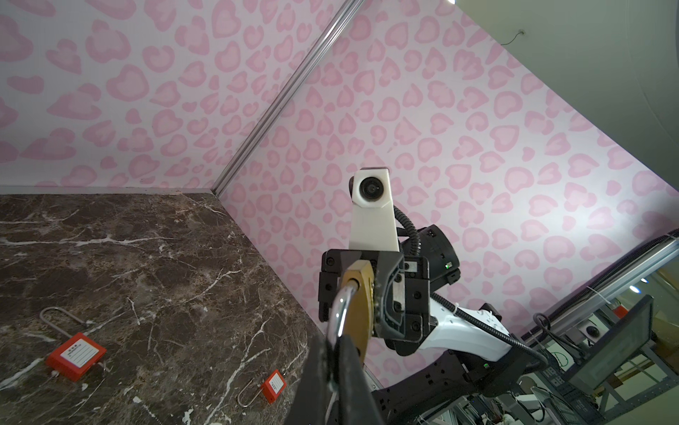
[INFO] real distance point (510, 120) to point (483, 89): 11cm
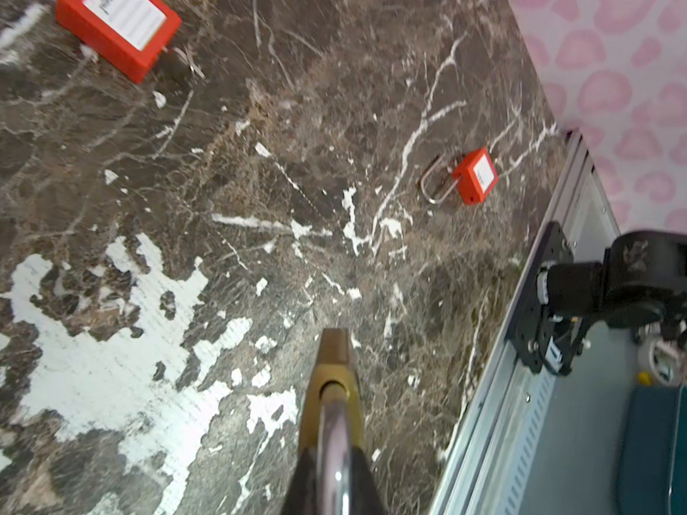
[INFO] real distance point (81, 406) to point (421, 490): 27cm
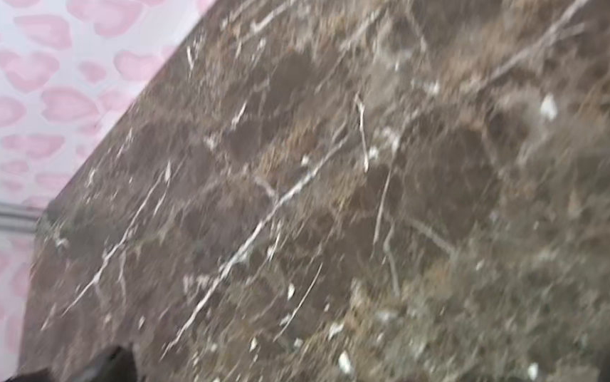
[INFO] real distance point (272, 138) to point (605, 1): 27cm
